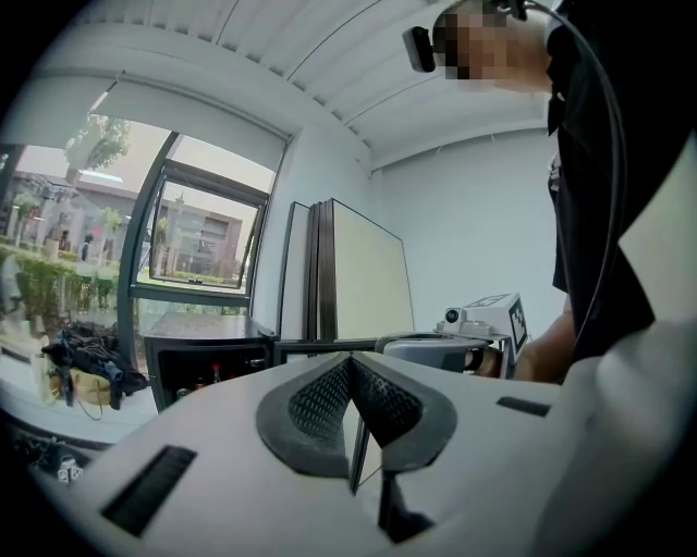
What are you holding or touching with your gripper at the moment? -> I don't see anything held between my gripper's fingers.
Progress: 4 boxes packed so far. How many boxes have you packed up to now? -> I have packed 4 boxes so far.
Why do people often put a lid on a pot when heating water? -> A lid keeps the heat in, so the water boils sooner.
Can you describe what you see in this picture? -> A fisheye view past my gripper shows a bright room with a large window, some tall panels leaning against a white wall, and a person in dark clothes standing on the right with a device on their head.
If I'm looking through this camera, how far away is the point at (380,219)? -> ~171.7 centimetres.
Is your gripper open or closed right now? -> Tips together, mostly closed
